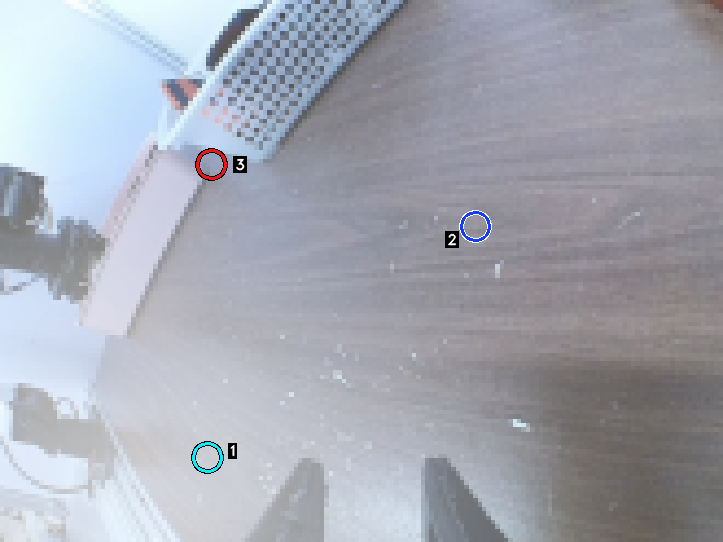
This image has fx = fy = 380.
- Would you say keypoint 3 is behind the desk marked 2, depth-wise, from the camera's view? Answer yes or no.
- Yes.
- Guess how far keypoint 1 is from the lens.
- About 0.259 metres.
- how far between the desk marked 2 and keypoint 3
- About 0.443 metres.
